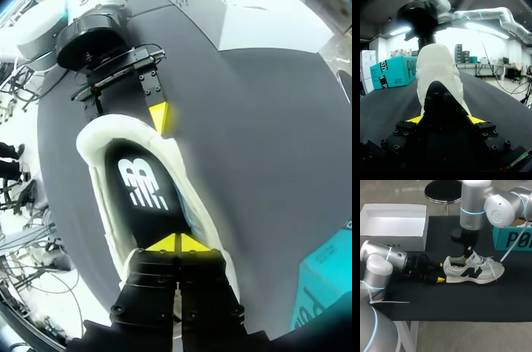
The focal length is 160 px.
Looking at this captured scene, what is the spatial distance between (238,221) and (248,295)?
5.94 inches

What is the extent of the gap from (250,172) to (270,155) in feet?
0.131

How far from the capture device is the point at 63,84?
21.9 centimetres

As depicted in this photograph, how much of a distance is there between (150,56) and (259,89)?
161 mm

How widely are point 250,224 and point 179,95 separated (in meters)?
0.202

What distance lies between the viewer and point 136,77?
0.198 m

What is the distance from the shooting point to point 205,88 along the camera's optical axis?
0.621 feet

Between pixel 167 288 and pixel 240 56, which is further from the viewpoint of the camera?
pixel 240 56

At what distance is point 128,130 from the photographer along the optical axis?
0.289ft

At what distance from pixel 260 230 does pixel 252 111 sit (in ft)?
0.545

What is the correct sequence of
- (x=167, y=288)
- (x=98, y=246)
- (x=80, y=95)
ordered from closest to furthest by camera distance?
(x=167, y=288) < (x=80, y=95) < (x=98, y=246)

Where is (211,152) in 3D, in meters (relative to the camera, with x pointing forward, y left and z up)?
(0.189, -0.043, 0.030)

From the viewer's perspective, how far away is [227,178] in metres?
0.188

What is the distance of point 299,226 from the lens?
17.5 cm

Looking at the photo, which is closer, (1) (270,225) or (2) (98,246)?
(1) (270,225)

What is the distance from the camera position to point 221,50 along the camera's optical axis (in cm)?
18.5

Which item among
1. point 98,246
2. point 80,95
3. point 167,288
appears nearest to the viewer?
point 167,288

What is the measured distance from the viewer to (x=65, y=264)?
68.6 cm

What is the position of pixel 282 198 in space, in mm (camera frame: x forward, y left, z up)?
(179, -150, -31)

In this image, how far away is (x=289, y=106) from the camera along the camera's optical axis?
176mm

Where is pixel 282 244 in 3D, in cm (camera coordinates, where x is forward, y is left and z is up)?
(17.9, -16.3, -10.5)

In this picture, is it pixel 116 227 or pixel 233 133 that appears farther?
pixel 233 133

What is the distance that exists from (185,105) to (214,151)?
0.241 feet
